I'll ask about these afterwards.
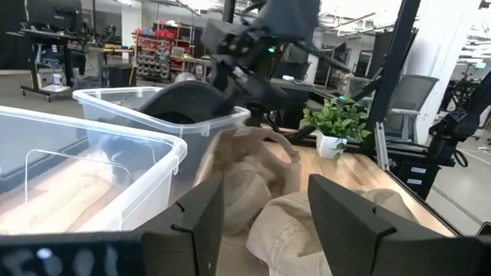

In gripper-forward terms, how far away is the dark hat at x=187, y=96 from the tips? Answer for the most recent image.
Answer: 33.0cm
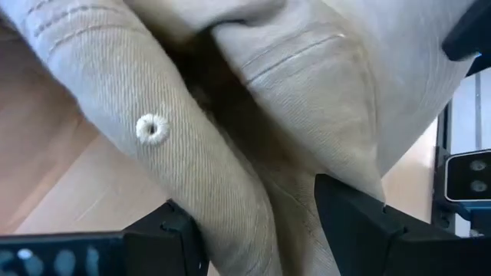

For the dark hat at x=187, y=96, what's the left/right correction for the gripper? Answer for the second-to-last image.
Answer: Left: 11.3cm
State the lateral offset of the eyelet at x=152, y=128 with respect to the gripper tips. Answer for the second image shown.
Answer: Left: 3.6cm
